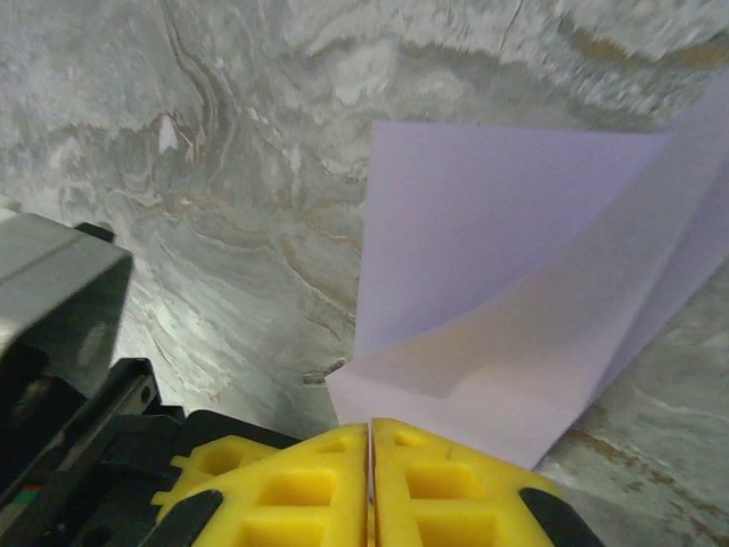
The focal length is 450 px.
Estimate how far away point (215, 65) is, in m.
0.180
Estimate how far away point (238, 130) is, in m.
0.171
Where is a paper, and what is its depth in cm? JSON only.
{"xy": [530, 255], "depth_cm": 9.3}
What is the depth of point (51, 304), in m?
0.075
